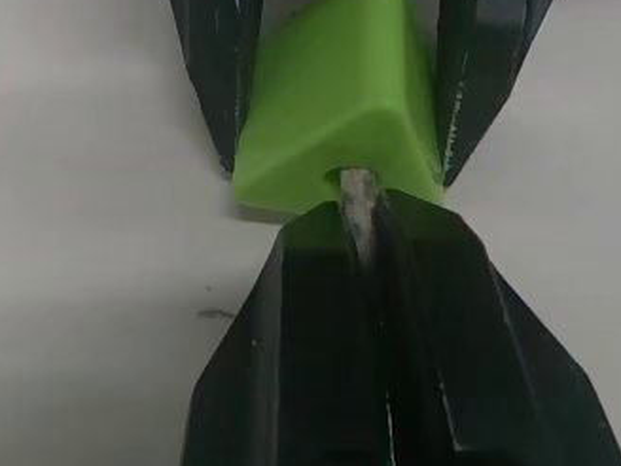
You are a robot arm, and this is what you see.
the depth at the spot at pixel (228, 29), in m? About 0.100 m
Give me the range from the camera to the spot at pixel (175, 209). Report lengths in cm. About 11.6 cm
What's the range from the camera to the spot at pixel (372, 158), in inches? About 3.9 in
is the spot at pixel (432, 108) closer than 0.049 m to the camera Nope
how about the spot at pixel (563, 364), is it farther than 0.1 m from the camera Nope
